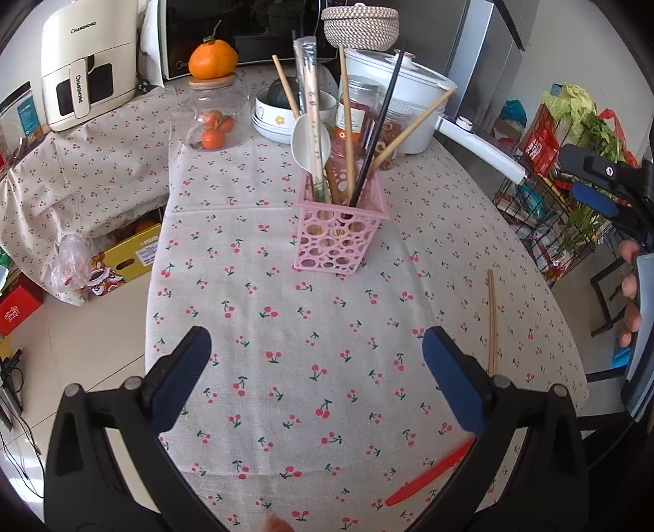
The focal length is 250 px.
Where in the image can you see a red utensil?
[429, 479]

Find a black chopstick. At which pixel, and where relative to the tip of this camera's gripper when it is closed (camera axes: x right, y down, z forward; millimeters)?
[378, 123], offset (56, -154, 65)

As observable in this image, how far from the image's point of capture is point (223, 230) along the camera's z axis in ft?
0.938

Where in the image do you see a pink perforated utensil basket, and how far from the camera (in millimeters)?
(341,235), 226 millimeters

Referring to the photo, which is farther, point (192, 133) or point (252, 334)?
point (192, 133)

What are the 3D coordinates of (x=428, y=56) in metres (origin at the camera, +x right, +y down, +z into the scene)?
(0.315, -0.563, 0.481)

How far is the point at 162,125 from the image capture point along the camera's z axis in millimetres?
421

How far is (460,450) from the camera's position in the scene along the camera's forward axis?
0.163m

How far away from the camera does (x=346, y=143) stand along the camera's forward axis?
22.3cm

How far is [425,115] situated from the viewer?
0.631 ft

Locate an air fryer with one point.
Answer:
(82, 66)

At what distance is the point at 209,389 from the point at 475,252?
0.387 metres

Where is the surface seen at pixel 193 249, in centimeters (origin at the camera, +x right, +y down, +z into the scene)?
(-14.0, -0.9, 26.4)

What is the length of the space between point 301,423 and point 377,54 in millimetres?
610

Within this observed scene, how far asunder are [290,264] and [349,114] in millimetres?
169

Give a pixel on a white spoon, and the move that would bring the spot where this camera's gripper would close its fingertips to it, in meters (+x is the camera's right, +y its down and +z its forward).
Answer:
(310, 141), offset (-0.004, -0.129, 0.060)

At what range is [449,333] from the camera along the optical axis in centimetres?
24.6

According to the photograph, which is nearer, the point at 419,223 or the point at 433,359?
the point at 433,359

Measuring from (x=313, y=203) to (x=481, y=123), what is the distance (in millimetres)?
1062

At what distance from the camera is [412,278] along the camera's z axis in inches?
11.26

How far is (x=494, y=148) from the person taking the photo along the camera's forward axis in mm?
361

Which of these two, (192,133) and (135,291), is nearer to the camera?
(192,133)
